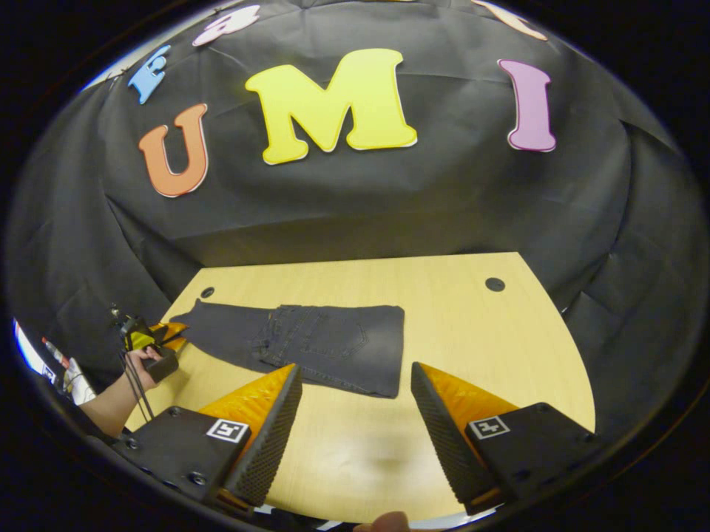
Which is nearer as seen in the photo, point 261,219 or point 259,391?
point 259,391

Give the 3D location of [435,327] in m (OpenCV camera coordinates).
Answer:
(0.175, 0.150, 0.481)

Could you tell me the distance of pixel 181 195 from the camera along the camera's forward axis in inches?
23.11

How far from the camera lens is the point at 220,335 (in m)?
0.514

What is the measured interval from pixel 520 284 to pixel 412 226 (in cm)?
35.3

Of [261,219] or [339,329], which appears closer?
[339,329]

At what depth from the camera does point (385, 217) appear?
59.9 centimetres

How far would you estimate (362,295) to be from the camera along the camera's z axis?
0.599 metres

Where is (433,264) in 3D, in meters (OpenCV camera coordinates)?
(0.226, -0.004, 0.661)

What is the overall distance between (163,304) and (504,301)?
1.243 m

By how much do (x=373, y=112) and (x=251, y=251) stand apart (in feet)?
1.924

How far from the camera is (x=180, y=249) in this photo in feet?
2.386

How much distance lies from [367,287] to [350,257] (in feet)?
0.466

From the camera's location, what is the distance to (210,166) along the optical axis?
0.534m

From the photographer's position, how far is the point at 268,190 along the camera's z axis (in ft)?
1.877

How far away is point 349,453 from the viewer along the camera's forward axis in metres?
0.276

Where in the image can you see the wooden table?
(471, 332)
